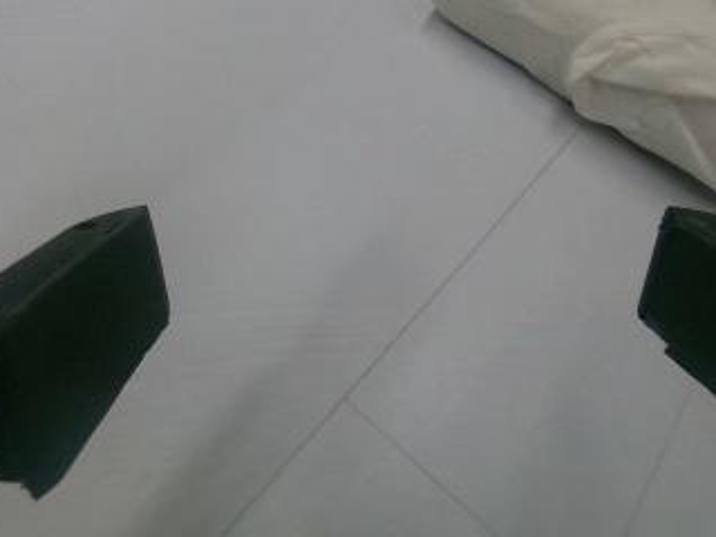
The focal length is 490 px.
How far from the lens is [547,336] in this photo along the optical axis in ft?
0.553

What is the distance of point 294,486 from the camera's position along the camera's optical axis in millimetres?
142

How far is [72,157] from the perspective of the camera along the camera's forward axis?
0.605ft

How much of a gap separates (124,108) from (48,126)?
0.028 meters

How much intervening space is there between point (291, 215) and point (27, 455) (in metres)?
0.130

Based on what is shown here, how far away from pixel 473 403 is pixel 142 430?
102 millimetres

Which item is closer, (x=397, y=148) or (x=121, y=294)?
(x=121, y=294)

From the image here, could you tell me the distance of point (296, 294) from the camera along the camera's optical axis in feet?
0.557

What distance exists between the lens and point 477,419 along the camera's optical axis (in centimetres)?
15.4

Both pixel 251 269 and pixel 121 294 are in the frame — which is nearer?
pixel 121 294

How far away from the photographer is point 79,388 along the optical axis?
0.067 meters

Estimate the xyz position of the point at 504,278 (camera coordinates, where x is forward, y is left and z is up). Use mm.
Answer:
(176, -54, -4)

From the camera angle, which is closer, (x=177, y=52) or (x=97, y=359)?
(x=97, y=359)

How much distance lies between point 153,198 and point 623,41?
0.196 metres

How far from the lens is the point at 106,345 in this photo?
0.237ft

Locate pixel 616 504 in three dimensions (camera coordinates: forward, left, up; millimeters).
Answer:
(147, -80, -73)

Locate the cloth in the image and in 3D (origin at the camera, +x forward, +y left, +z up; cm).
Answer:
[676,90], at (18.8, -12.7, 7.1)

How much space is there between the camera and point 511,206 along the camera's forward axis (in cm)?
19.2
